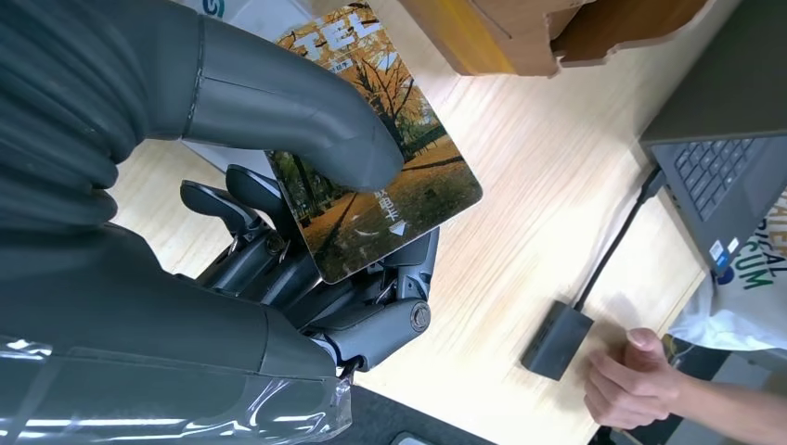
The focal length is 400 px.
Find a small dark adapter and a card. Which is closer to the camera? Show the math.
Small dark adapter: pixel (550, 351), depth ~ 36.8 cm
Card: pixel (356, 226), depth ~ 12.7 cm
Compare the depths: 12.7 < 36.8
Closer: card
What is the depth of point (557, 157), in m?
0.325
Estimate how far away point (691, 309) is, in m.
0.759
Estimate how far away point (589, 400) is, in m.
0.416
